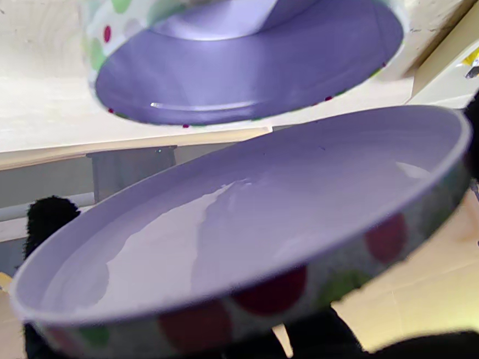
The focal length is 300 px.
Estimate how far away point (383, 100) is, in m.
0.46
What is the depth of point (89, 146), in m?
0.43
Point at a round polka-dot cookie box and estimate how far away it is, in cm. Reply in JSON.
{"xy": [244, 38], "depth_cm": 19.0}
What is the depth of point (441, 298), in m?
0.53
